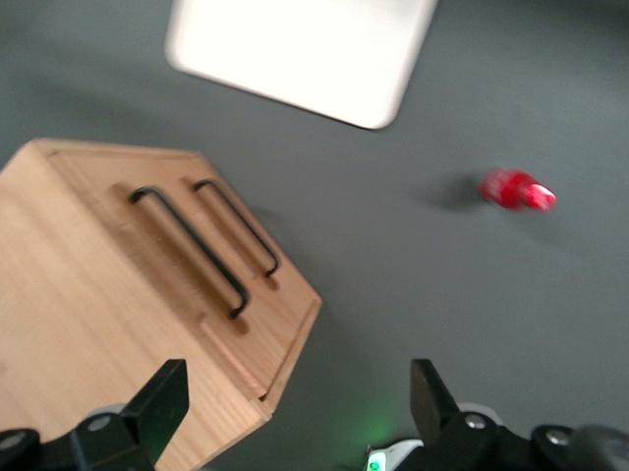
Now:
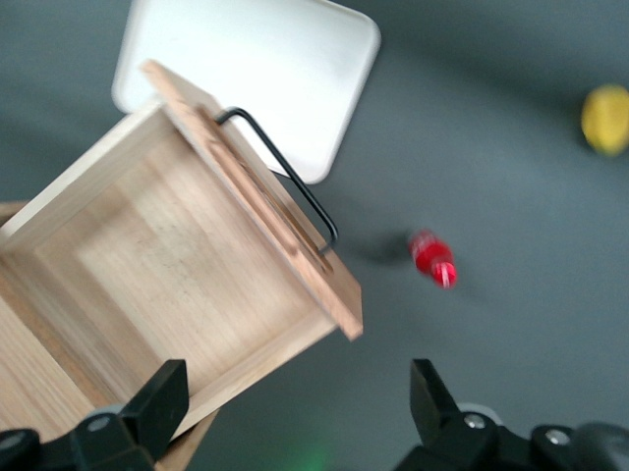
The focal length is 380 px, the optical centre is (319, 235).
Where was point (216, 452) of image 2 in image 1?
[282, 415]
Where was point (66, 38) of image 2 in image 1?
[119, 0]
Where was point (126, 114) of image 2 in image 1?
[181, 73]
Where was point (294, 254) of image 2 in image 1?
moved
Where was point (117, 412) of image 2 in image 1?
on the gripper
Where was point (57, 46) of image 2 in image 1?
[111, 9]
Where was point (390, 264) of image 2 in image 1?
[459, 212]
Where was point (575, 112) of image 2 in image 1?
out of view
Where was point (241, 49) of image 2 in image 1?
out of view
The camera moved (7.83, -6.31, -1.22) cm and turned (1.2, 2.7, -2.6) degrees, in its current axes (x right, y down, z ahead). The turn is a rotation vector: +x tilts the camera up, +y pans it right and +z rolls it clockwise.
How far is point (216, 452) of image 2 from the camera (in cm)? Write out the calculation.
Match in image 1: (282, 415)
Lens distortion: small
Without the rotation = (282, 415) rotated by (-1.2, -2.7, 2.6) degrees = (255, 424)
Parallax in x = 255 − 216 = 39 px
Pixels from centre = 255 − 319 = -64 px
Depth = (focal length × move right − pixels from centre × move ahead) / parallax = (380 × 7.83 − (-64) × (-1.22)) / 39 = (2975.4 − 78.08) / 39 = 2897.32 / 39 = 74.3 cm
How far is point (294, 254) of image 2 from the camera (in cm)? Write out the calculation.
Match in image 1: it moved, so can't triangulate
Depth ≈ 28.2 cm
